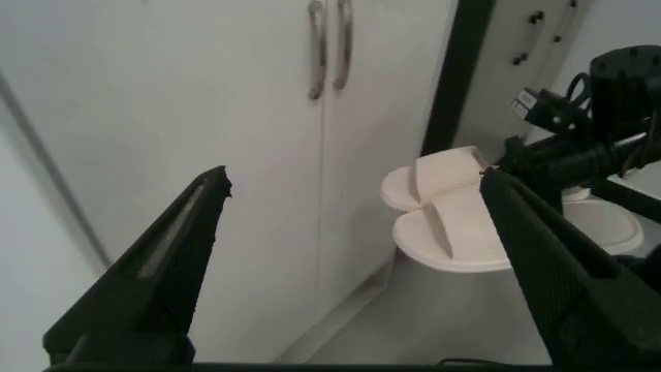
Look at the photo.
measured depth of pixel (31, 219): 6.3 inches
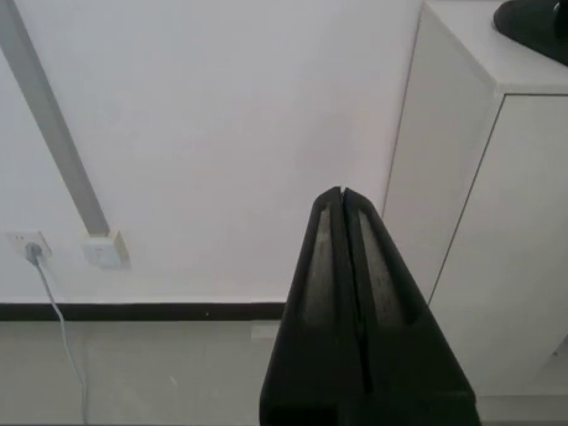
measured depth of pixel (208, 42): 20.3 inches
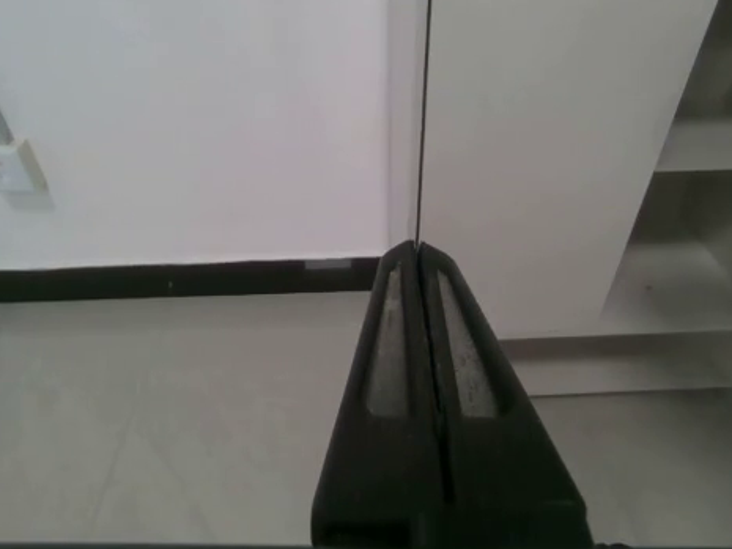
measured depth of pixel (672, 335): 27.6 inches
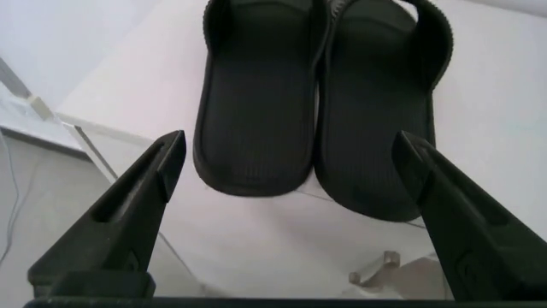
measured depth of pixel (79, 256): 2.5 inches
